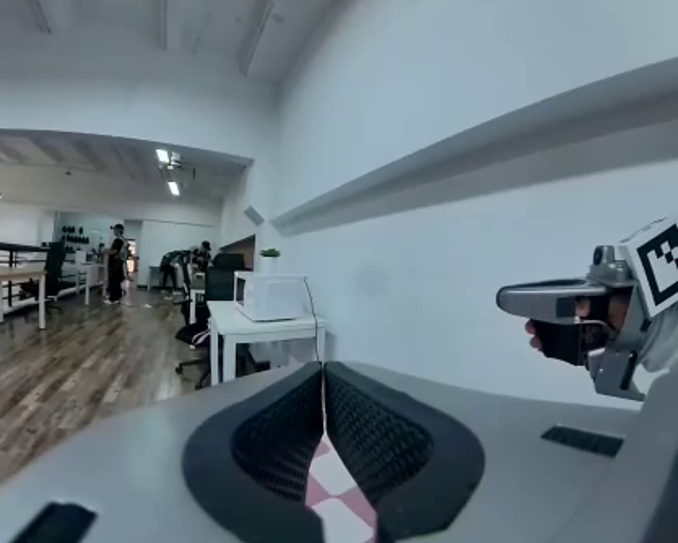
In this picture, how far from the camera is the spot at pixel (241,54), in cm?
190 cm
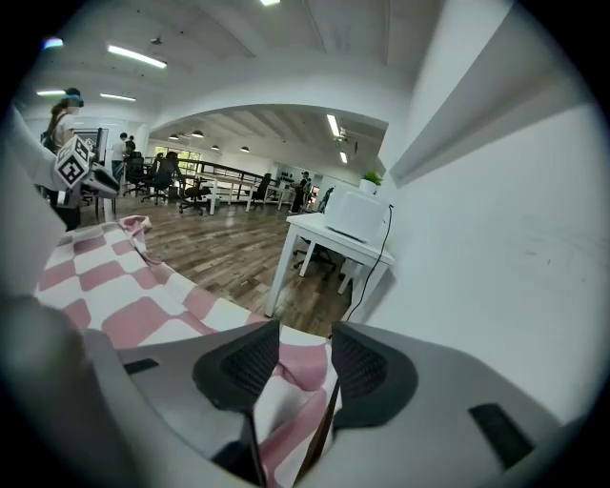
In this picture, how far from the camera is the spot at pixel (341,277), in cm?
187 cm
